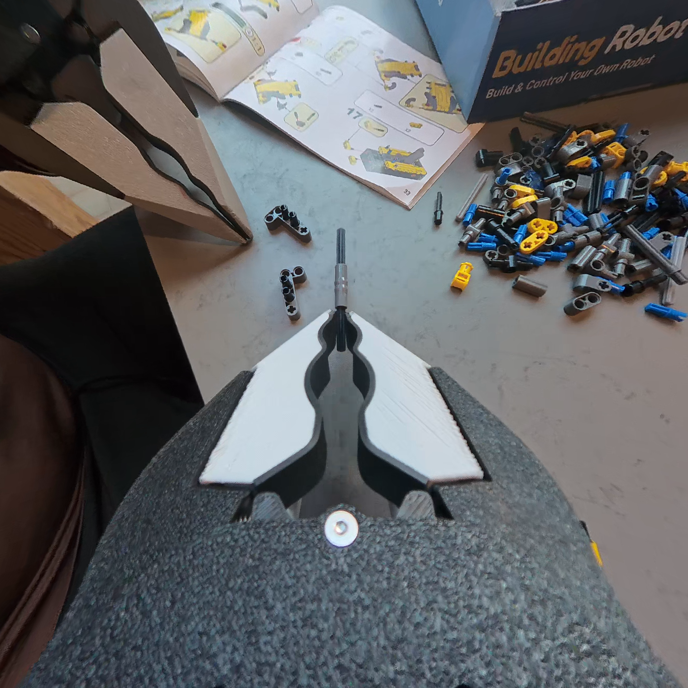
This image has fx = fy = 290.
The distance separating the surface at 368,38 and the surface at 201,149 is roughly 18.4 centimeters.
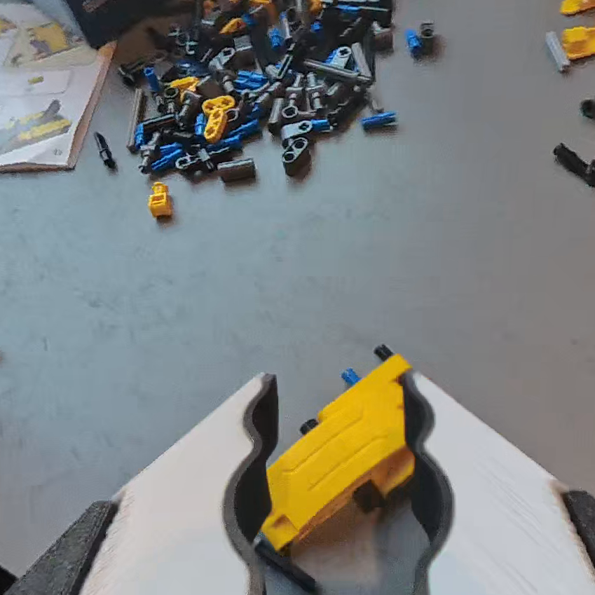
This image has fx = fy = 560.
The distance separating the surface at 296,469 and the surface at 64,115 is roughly 24.1 centimeters.
